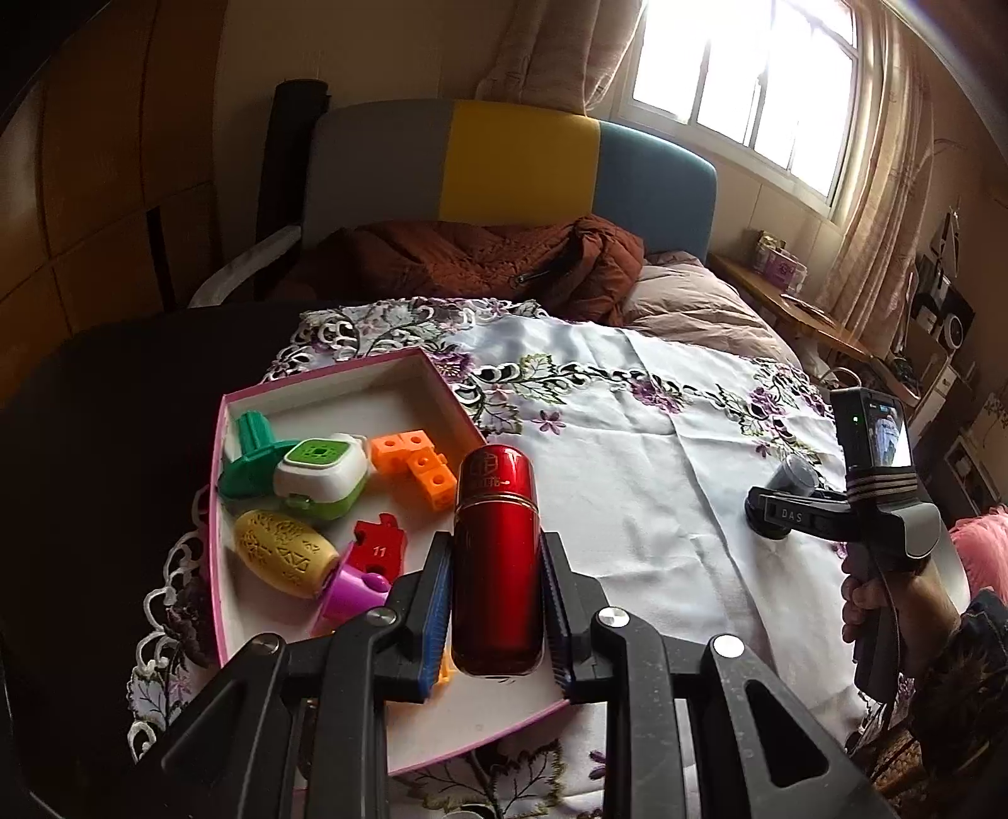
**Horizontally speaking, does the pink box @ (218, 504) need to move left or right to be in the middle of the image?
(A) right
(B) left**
A

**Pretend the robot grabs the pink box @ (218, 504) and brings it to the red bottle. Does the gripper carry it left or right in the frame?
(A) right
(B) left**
A

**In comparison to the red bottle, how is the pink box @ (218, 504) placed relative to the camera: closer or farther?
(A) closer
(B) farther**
B

